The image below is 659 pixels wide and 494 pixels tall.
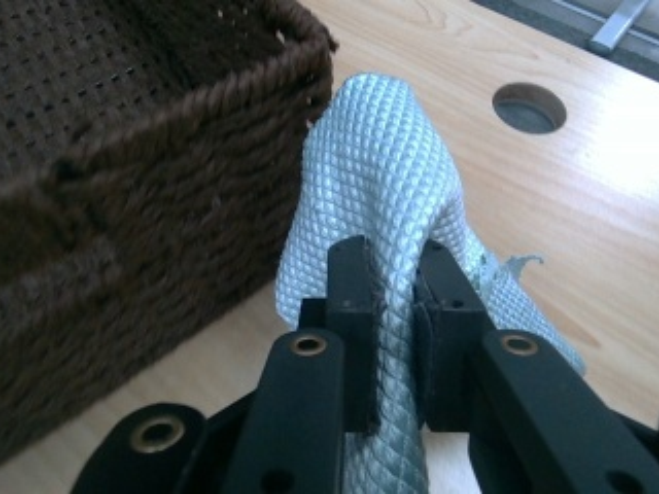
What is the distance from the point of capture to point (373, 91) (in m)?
0.116

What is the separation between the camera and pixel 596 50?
4.145ft

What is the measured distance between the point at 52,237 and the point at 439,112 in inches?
9.46

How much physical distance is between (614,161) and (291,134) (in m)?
0.227

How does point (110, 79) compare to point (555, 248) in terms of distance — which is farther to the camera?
point (110, 79)

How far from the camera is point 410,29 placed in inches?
13.30

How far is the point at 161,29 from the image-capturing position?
12.19 inches

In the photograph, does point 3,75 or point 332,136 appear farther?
point 3,75

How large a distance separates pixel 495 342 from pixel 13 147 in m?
0.303

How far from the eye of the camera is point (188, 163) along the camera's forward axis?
133mm

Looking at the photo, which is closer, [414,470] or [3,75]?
[414,470]

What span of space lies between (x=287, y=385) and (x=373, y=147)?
0.064 metres

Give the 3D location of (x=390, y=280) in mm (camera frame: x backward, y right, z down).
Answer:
(-88, 12, 7)

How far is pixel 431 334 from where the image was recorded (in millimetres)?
75

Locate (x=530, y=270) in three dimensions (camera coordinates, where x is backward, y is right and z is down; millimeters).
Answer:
(-234, 107, 13)

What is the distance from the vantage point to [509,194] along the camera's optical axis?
25.9cm

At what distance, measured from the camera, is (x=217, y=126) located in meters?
0.130

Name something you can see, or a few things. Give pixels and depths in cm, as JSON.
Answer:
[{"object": "pale blue-grey cloth", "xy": [371, 175], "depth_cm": 10.4}]
